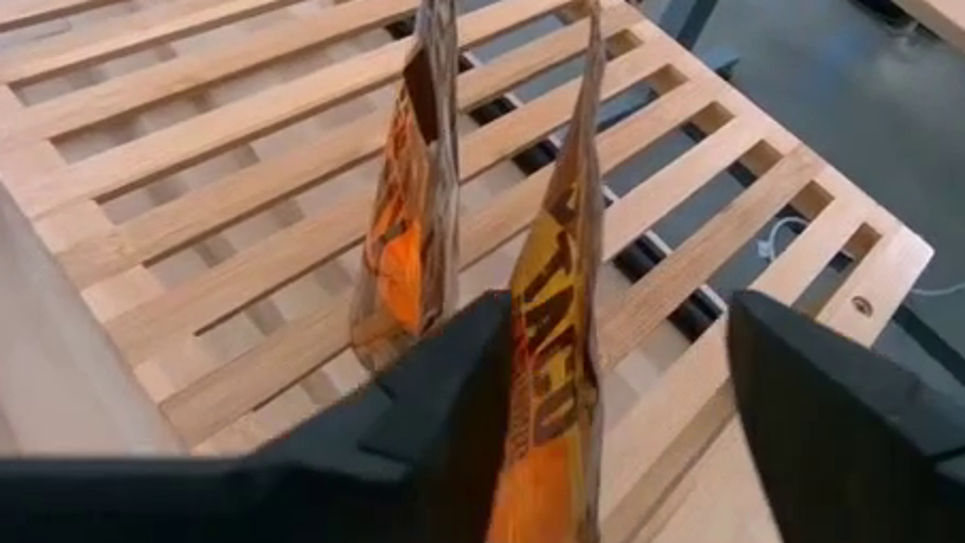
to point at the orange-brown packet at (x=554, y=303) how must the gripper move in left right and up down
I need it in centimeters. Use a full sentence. The in-plane displacement between the gripper axis and the orange-brown packet at (x=554, y=303) amounts to 1.1 cm to the left and 0.5 cm up.
